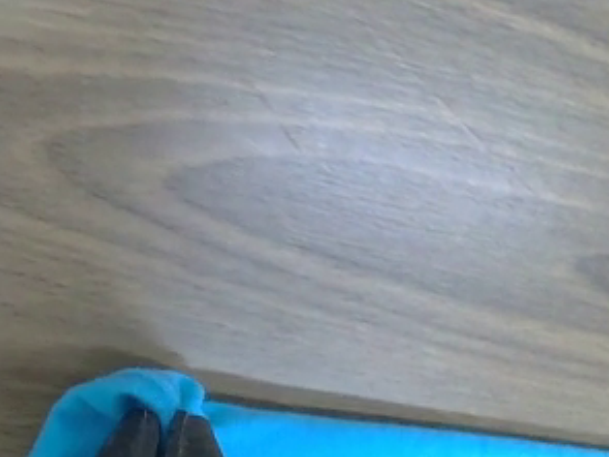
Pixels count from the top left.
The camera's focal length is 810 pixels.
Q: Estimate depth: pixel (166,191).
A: 152 mm.
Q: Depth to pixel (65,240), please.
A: 146 mm.
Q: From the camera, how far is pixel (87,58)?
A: 143 mm.
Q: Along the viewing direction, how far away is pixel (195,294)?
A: 157 mm.
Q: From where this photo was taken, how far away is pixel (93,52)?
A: 144 mm.
